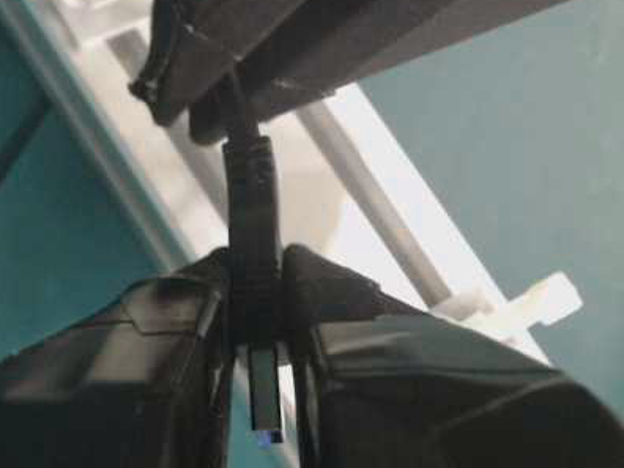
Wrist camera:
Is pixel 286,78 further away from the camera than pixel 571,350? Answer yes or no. No
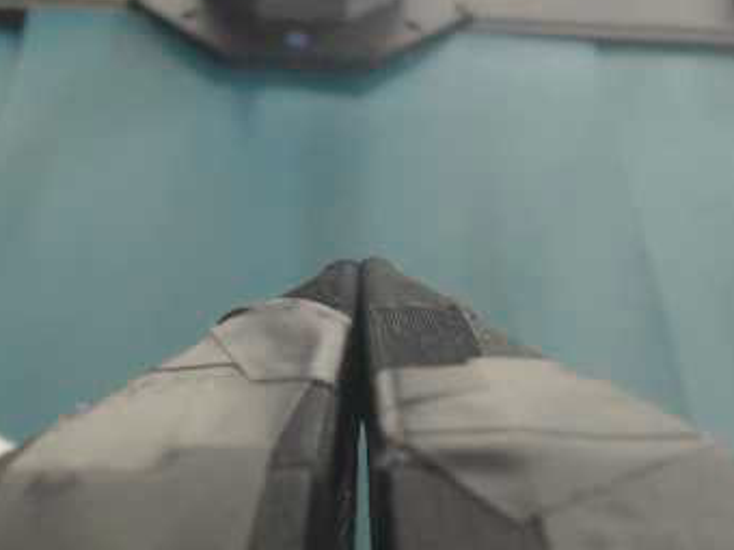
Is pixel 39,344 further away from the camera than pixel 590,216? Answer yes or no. No
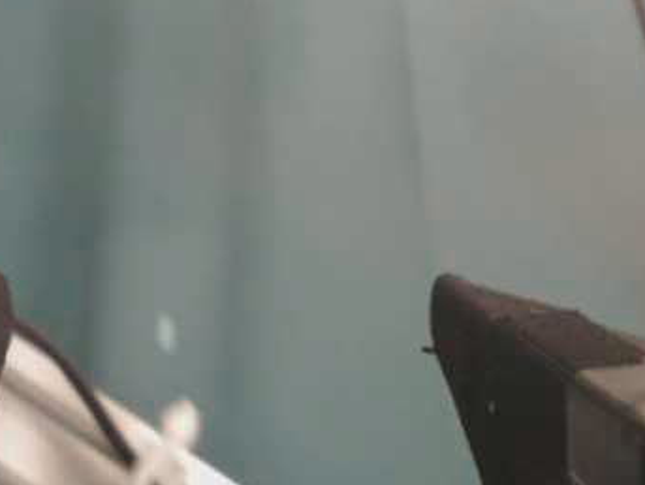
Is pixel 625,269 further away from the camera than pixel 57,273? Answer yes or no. Yes
